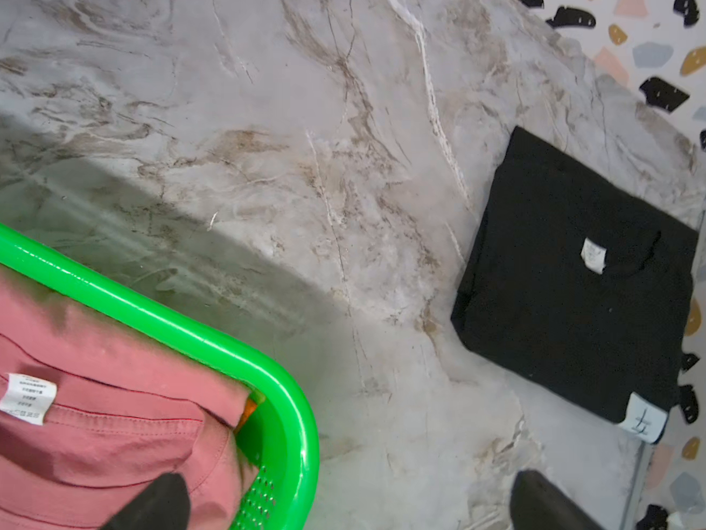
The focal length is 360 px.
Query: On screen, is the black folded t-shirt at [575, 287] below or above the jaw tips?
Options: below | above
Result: above
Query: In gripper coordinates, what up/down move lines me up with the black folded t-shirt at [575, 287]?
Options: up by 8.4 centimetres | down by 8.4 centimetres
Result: down by 8.4 centimetres
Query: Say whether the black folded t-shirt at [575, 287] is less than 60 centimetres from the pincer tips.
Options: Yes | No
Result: Yes
